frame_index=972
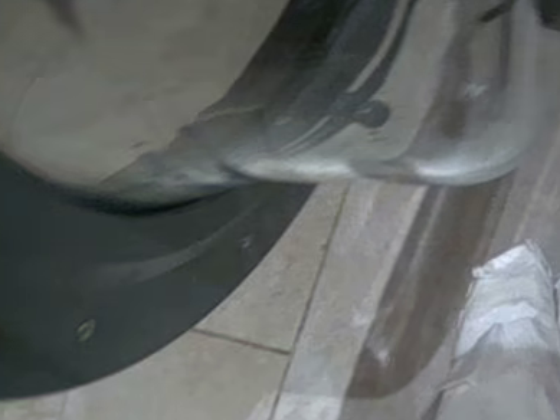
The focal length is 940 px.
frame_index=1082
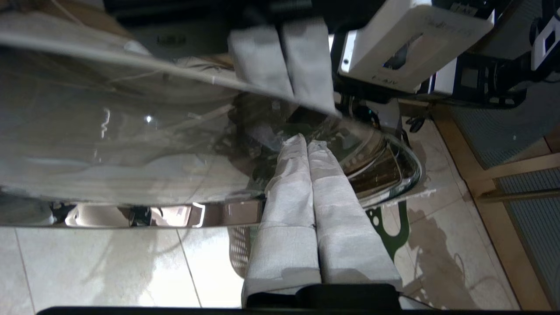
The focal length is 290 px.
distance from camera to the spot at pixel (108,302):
70.4 centimetres.
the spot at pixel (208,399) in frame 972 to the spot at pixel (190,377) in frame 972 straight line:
2.7 centimetres.
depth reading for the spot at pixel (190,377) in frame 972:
89.1 centimetres.
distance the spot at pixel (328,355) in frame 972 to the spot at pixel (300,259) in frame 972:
10.0 centimetres.
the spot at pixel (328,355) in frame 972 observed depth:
86.6 centimetres.
